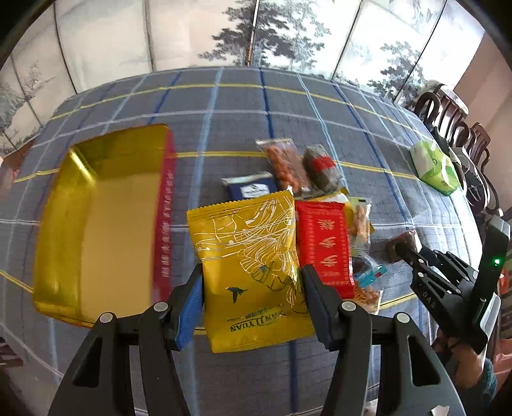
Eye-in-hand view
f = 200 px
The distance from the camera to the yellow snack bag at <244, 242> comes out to 11.2 cm.
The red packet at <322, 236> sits 19.5 cm from the camera.
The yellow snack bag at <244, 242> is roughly 5.4 cm across.
